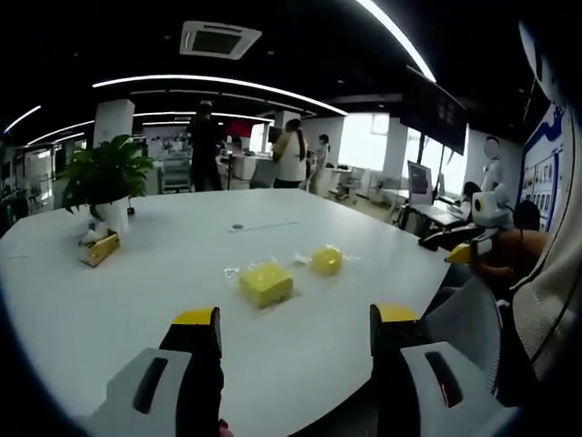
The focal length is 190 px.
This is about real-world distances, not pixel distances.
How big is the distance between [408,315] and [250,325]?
282 mm

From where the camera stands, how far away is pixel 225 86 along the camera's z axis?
160.59 inches

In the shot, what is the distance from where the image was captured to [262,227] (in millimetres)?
698

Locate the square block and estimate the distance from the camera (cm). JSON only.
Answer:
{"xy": [265, 283], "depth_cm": 34.5}

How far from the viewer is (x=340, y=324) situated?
30.9cm

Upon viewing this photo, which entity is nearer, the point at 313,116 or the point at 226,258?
the point at 226,258

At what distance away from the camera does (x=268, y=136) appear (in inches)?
147.55

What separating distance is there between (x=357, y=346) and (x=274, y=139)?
3968 mm

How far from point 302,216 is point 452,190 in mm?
4445

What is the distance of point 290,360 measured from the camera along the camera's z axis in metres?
0.23

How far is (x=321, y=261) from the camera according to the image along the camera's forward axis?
0.46 m

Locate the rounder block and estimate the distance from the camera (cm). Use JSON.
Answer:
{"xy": [325, 261], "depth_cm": 46.0}

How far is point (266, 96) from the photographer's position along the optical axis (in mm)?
5028

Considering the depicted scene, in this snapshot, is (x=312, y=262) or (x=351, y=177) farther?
(x=351, y=177)

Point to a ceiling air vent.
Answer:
[218, 40]

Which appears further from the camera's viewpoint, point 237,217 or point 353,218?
point 353,218

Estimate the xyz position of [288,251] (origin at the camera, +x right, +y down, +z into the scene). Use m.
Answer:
(-0.017, 0.096, 0.553)

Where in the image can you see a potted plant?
(105,182)

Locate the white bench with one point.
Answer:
[136,300]

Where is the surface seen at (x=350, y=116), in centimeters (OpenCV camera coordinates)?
(180.4, -329.4, 539.6)

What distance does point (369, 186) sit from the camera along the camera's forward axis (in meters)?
4.91

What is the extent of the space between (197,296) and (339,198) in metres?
4.88
